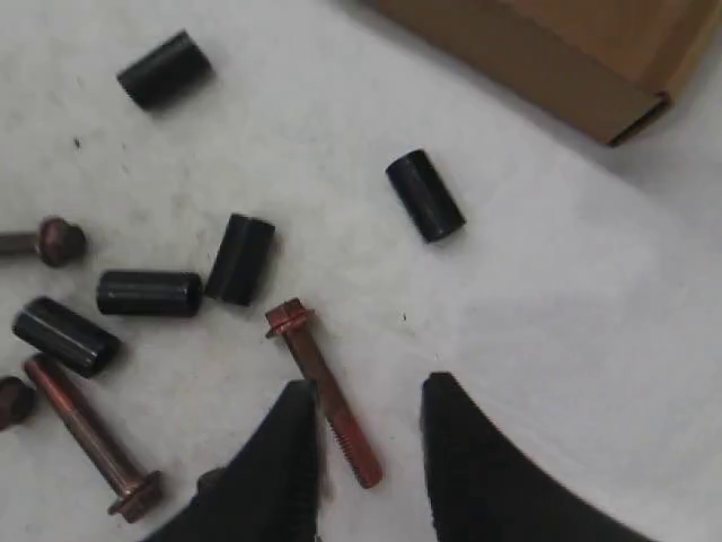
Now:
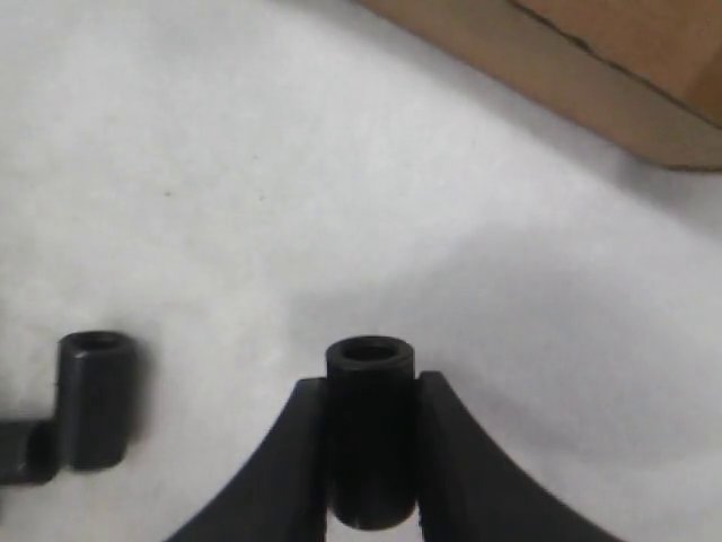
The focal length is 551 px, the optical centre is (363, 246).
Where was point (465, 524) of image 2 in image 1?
on the gripper
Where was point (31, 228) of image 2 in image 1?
[137, 138]
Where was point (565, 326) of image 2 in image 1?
[569, 292]
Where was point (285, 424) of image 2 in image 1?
on the gripper
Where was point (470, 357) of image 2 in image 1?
[490, 306]
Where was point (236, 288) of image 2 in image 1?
[304, 218]
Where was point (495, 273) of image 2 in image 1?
[520, 240]
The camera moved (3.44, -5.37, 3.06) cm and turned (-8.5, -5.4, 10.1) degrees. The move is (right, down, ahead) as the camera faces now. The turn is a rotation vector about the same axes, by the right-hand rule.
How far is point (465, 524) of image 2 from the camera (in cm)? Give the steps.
Match in image 1: it moves with the camera, so can't triangulate
Depth by eye ~ 6.8 cm
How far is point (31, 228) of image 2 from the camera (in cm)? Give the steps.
Match in image 1: (137, 138)
Lens distortion: small
Corrected for the turn = (137, 138) rotated by (8.5, 5.4, -10.1) degrees = (166, 93)
Parallax in x = 166 - 31 = 135 px
Pixels from centre = 166 - 363 = -197 px
Depth = (focal length * move right - pixels from centre * move ahead) / parallax = (551 * 3.44 - (-197) * 3.06) / 135 = (1895.44 - (-602.82)) / 135 = 2498.26 / 135 = 18.5 cm
